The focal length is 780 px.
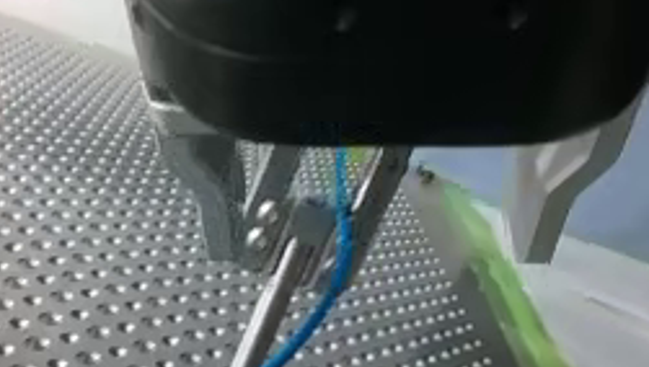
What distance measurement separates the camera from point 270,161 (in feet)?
0.590

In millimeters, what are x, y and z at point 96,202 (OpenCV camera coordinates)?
(-130, 11, 448)

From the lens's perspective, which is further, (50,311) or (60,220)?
(60,220)

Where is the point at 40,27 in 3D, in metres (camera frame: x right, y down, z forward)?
(-0.279, -0.153, 0.776)

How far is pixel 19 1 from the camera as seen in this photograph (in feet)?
3.879

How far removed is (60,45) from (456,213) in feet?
1.327

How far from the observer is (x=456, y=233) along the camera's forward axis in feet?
2.204

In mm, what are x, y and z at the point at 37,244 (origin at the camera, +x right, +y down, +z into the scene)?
(-139, 29, 379)

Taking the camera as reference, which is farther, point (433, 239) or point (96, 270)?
point (433, 239)

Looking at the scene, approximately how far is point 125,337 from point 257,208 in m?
0.173

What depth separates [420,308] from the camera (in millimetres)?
484

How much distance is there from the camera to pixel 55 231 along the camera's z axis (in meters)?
0.399

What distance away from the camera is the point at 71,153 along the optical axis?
0.503m

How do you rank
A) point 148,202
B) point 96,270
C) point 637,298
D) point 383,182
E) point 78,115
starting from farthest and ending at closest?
point 637,298 → point 78,115 → point 148,202 → point 96,270 → point 383,182

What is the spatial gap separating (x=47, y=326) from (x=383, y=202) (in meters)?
0.190

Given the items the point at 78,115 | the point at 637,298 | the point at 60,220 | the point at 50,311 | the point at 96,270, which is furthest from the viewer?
the point at 637,298

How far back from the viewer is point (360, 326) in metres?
0.428

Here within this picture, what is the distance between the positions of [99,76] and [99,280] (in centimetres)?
37.2

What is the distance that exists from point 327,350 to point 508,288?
0.244 meters

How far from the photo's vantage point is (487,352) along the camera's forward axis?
46.2 centimetres

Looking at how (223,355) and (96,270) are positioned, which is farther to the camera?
(96,270)

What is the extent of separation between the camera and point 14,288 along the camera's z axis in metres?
0.334

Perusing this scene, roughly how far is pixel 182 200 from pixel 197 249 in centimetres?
7.2
